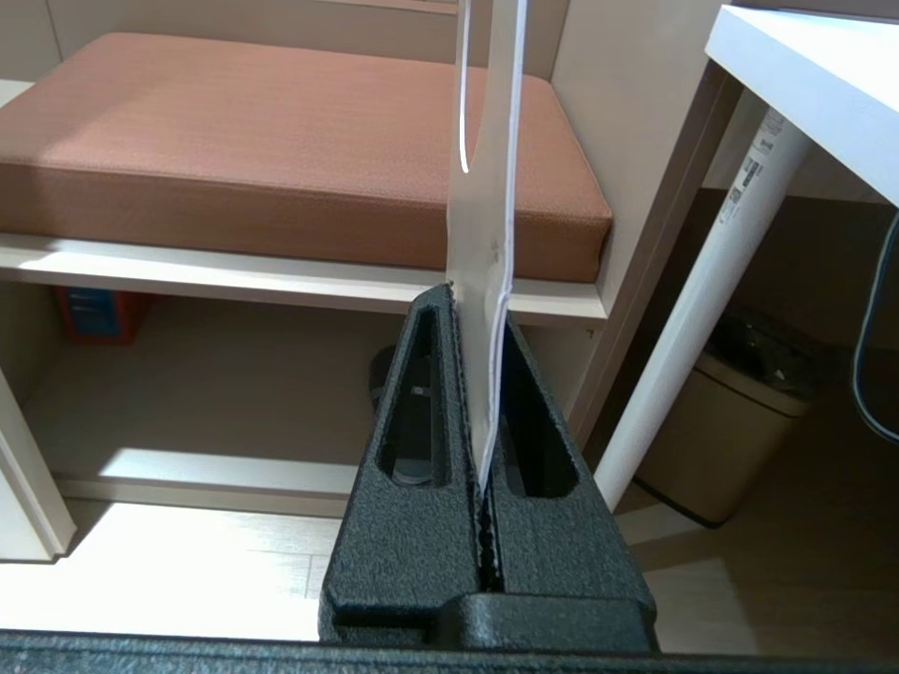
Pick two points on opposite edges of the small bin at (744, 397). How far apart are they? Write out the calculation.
Real size ≈ 32.7 cm
Endpoints: (681, 511), (784, 326)
Size in pixels = √((784 - 681)² + (511 - 326)²) = 212 px
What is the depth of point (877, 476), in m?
1.07
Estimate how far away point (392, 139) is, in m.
0.70
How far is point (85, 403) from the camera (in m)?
0.94
